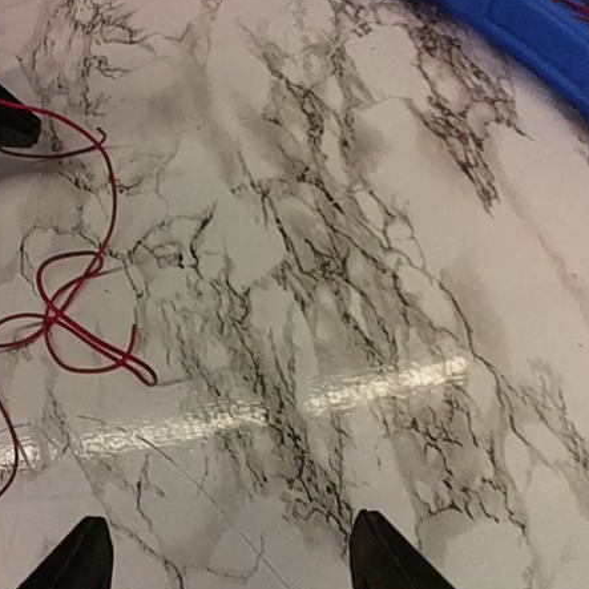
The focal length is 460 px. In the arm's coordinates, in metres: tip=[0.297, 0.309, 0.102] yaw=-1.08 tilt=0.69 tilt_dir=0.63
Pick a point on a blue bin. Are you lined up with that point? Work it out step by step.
Blue bin: pixel (583, 61)
Spot straight below the gripper: (255, 482)
Gap right in the image ≈ 0.174 m
Gap up in the image ≈ 0.183 m
Image right, in the arm's axes = (cos(yaw), sin(yaw)) = (cos(-1.08), sin(-1.08)) = (0.471, -0.882)
Image up, in the arm's axes = (-sin(yaw), cos(yaw)) = (0.882, 0.471)
Move = gap right × image right + gap up × image up = 0.174 × (0.471, -0.882) + 0.183 × (0.882, 0.471) = (0.243, -0.067) m
New position = tip + move = (0.297, 0.309) + (0.243, -0.067) = (0.540, 0.242) m
Length of the move = √(0.243² + (-0.067)²) = 0.252 m
Lined up (within 0.02 m)? 0.252 ≥ 0.02, so no
